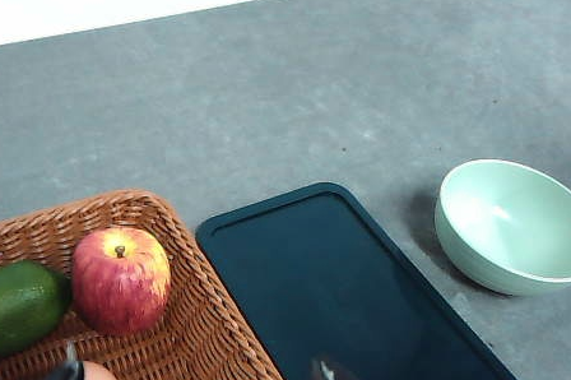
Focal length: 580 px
[request] If I tell someone standing where the camera is to look left of the avocado to find the apple, is that correct advice?
[reply] no
[request] In pixel coordinates, is x of the avocado minus x of the apple positive or negative?
[reply] negative
